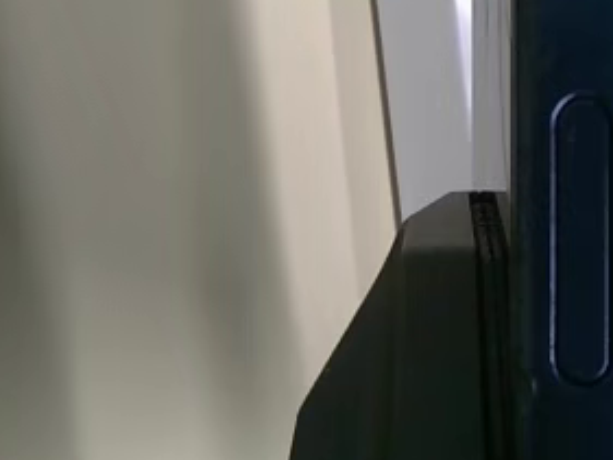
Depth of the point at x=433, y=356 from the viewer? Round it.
Roughly 7 centimetres.
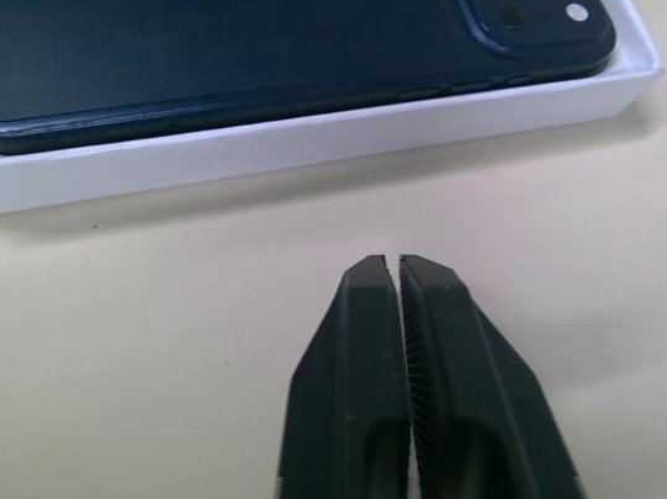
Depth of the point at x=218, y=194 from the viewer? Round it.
Roughly 12 centimetres.
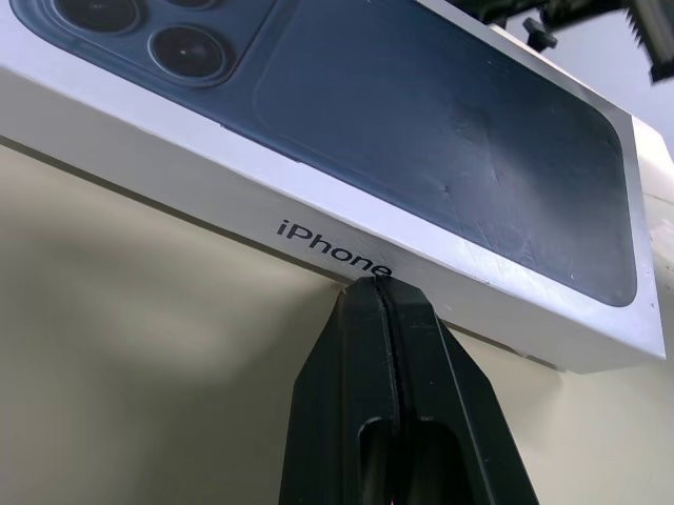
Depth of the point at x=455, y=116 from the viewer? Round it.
Roughly 11 centimetres.
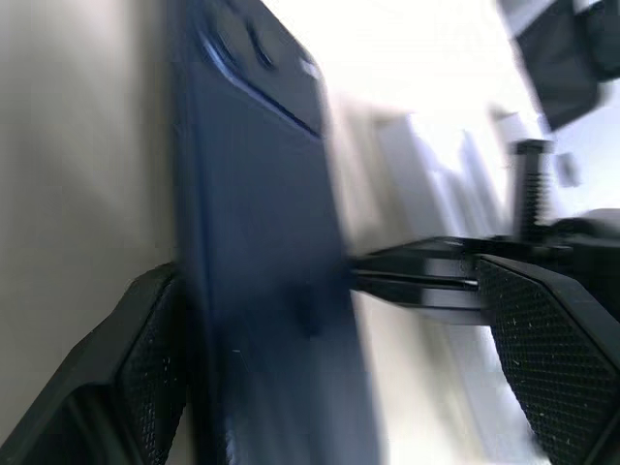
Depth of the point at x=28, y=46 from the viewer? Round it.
Roughly 9 centimetres.
